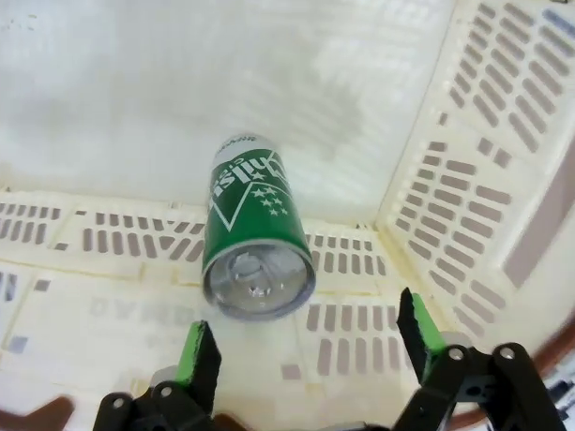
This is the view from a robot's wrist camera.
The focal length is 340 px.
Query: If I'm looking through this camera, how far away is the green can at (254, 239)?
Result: It's about 5.7 in away.
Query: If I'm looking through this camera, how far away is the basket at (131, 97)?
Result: It's about 8.5 in away.
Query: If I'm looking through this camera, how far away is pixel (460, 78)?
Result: It's about 8.4 in away.
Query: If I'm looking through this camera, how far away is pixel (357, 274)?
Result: It's about 9.6 in away.
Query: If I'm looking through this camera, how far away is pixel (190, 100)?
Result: It's about 8.9 in away.
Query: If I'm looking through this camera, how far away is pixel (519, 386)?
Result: It's about 2.8 in away.
